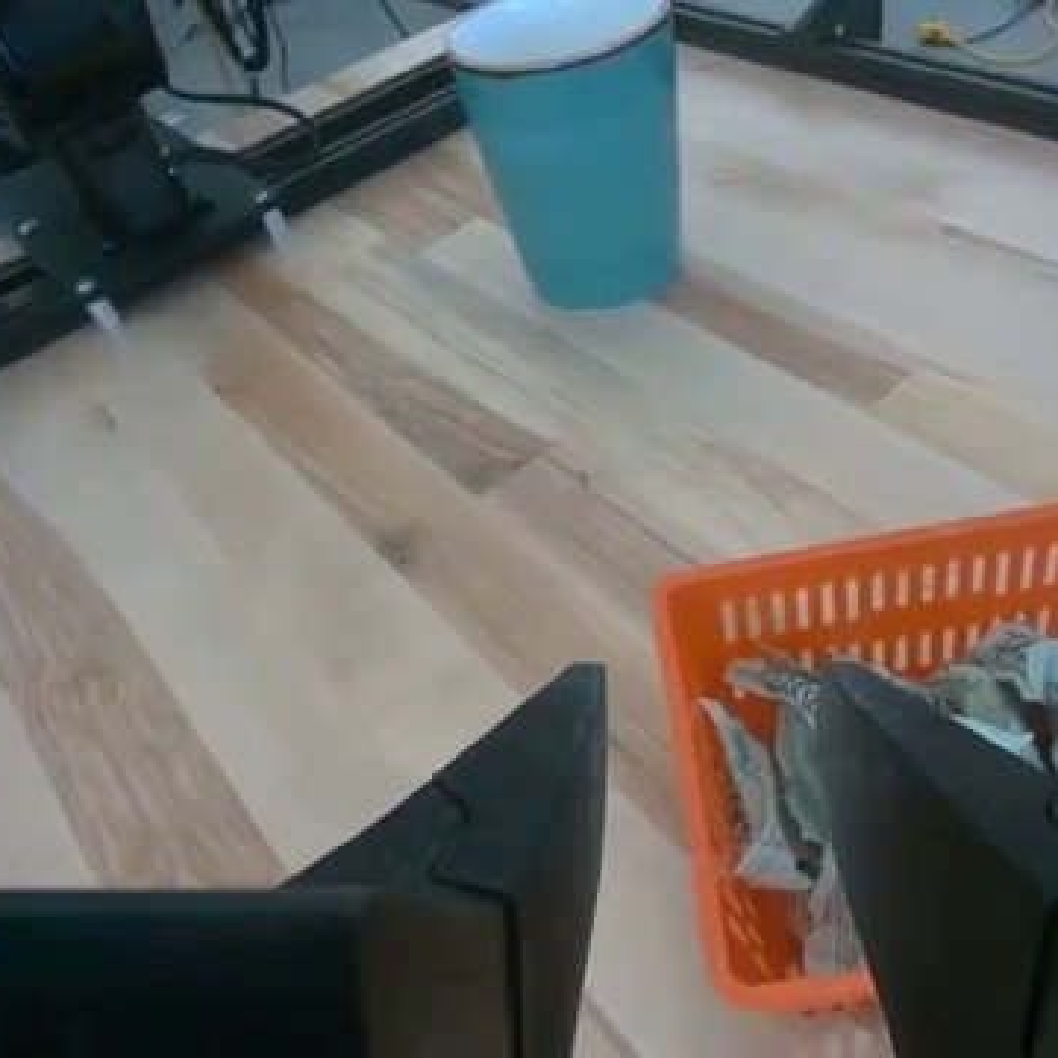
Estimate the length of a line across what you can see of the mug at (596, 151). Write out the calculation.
Actual span ≈ 8.5 cm
Endpoints: (479, 158), (676, 147)
Apparent span = √((676 - 479)² + (158 - 147)²) = 197 px
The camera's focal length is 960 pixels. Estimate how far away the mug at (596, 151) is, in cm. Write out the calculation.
Depth = focal length × actual span / apparent span = 960 × 8.5 / 197 = 41.4 cm
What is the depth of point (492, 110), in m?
0.390
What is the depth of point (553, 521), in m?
0.364
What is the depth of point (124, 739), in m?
0.327
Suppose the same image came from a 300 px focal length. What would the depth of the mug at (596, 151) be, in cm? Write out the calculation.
Depth = focal length × actual span / apparent span = 300 × 8.5 / 197 = 12.9 cm
